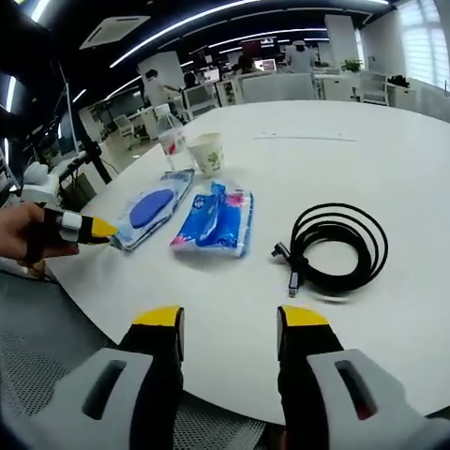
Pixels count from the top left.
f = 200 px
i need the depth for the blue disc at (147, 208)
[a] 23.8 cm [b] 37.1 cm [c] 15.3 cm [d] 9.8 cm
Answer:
b
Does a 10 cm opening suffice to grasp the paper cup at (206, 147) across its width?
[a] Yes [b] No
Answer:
a
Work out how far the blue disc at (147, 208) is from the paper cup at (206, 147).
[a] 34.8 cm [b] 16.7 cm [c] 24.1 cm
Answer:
b
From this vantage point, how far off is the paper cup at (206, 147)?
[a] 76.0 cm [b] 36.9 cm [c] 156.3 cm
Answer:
b
